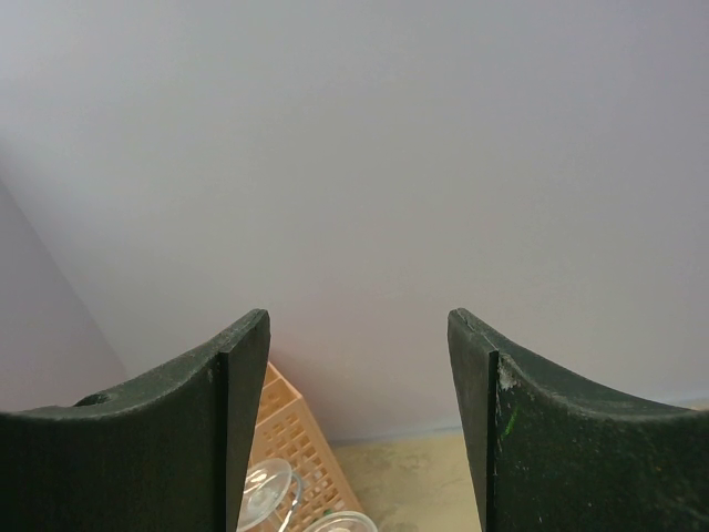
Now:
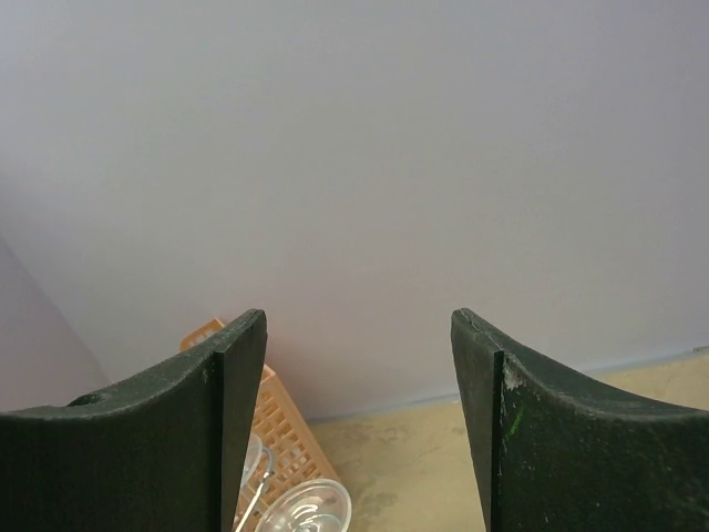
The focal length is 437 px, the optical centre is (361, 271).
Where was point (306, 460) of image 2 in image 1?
[327, 484]
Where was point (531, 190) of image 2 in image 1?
[564, 222]
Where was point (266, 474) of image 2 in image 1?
[294, 502]
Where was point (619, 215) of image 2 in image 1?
[655, 251]
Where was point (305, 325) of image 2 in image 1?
[331, 346]
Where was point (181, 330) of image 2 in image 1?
hidden
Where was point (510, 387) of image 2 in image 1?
on the gripper
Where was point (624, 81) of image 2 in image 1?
[663, 118]
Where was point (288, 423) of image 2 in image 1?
[312, 447]
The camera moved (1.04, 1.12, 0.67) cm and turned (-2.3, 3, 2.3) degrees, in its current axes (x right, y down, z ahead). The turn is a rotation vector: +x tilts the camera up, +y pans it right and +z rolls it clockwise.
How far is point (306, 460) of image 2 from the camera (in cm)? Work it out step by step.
Same point in image 1: (327, 484)
Lens distortion: small
Corrected for the turn = (327, 484) rotated by (2.3, -3, -2.3) degrees = (313, 465)
Disparity in x = 313 - 306 = 7 px, too small to triangulate
Depth ≈ 61.8 cm
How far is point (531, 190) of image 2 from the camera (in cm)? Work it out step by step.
Same point in image 1: (564, 222)
Lens distortion: small
Corrected for the turn = (564, 222) rotated by (2.3, -3, -2.3) degrees = (535, 198)
Disparity in y = 198 - 190 = 8 px, too small to triangulate
Depth ≈ 62.5 cm
